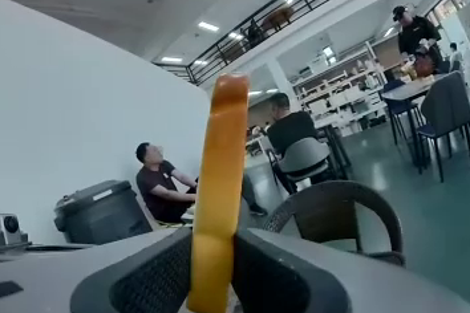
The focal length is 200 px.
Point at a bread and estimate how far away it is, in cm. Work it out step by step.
Pixel: (213, 190)
Endpoints: (198, 193), (240, 197)
Size in pixels = √((240 − 198)² + (197 − 193)²) = 42 px
True size ≈ 2.3 cm
Depth = focal length × true size / size in pixels = 200 × 2.3 / 42 = 11.0 cm
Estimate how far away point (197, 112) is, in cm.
330.1
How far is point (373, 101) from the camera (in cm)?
359.3
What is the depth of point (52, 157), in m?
1.55
